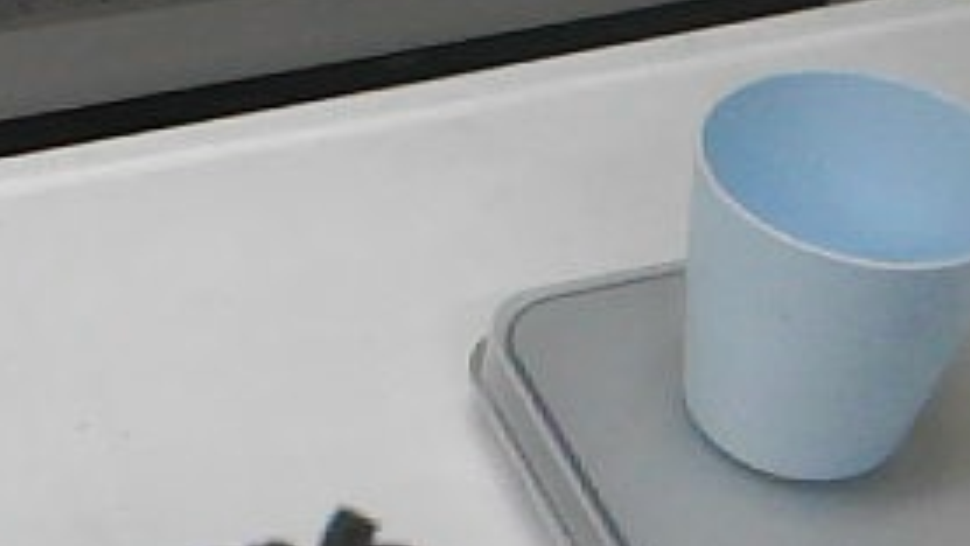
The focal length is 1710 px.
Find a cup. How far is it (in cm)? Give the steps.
Pixel: (863, 204)
Edges: (839, 476), (869, 78)
Size in pixels = √((869 - 839)² + (476 - 78)²) = 399 px
True size ≈ 9.9 cm
Distance = focal length × true size / size in pixels = 1710 × 9.9 / 399 = 42.4 cm
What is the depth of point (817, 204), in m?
0.435
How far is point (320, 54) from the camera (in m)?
0.621
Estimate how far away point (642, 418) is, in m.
0.452
